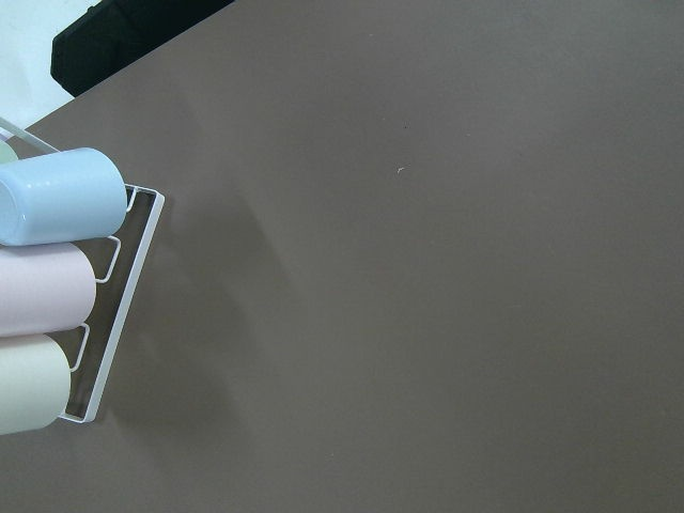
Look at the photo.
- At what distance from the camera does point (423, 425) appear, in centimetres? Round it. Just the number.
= 41
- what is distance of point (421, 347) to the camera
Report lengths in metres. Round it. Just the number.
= 0.43
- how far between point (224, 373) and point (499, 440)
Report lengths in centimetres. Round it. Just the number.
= 24
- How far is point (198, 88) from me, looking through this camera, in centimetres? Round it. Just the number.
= 53
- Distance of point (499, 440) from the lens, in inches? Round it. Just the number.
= 16
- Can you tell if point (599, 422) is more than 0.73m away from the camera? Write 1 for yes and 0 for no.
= 0
